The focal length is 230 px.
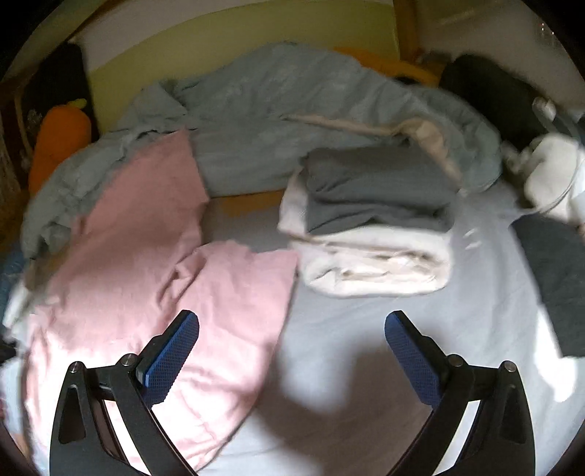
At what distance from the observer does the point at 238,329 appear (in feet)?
0.659

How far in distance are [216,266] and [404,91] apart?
0.431 meters

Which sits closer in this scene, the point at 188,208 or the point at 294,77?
the point at 188,208

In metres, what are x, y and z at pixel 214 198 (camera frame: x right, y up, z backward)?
(-0.139, 0.088, -0.383)

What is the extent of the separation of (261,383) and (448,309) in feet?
0.600

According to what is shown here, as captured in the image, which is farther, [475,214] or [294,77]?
[294,77]

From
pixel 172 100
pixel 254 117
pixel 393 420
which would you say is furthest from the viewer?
pixel 172 100

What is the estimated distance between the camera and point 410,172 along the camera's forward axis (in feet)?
0.626

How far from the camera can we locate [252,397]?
152 millimetres

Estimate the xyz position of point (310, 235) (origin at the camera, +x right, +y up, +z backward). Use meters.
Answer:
(0.018, 0.011, -0.205)

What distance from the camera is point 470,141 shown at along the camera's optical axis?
28.2cm

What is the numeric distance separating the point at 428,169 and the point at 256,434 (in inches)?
11.75

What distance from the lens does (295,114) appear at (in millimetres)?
411

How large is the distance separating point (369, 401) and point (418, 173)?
210 millimetres

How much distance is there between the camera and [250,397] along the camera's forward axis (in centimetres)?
15.3

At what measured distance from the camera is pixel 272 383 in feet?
0.526

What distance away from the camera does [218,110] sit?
1.682 ft

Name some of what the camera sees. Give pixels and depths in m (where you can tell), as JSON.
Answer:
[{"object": "pink garment", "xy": [153, 264], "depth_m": 0.282}, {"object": "orange plush toy", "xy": [59, 139]}, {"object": "bare sheet", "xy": [365, 329], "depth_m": 0.182}, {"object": "rumpled grey-blue duvet", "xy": [292, 98], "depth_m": 0.437}, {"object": "dark garment", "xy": [555, 278]}]
